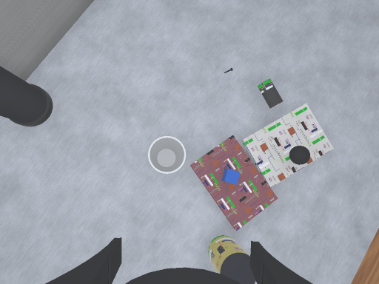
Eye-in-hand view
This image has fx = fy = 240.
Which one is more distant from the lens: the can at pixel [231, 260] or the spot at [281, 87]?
the spot at [281, 87]
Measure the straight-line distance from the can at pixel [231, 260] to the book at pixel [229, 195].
14.6cm
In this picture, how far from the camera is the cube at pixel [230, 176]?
50.7cm
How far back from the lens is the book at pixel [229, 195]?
52.9cm
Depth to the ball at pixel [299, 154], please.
51.9cm
